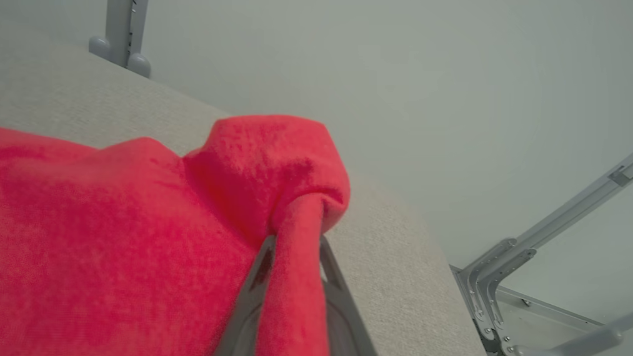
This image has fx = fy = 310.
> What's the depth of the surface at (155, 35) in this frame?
Seen from the camera, the surface at (155, 35) lies at a depth of 558 millimeters.
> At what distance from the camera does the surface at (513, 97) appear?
The surface at (513, 97) sits 623 millimeters from the camera.
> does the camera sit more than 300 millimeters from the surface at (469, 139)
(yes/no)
Yes
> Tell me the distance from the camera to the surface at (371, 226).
Relative to the camera, the surface at (371, 226) sits at a depth of 292 millimeters.
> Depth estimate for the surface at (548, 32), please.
The z-distance from the camera to the surface at (548, 32) is 561 millimeters.
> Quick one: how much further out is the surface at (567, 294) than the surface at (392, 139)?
Relative to the surface at (392, 139), the surface at (567, 294) is further back by 268 millimeters.
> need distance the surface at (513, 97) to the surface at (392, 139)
Measured point to point, the surface at (513, 97) and the surface at (392, 139) are 226 millimeters apart.
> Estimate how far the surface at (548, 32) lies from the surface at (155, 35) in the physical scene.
The actual distance between the surface at (155, 35) and the surface at (548, 32) is close to 672 millimeters.
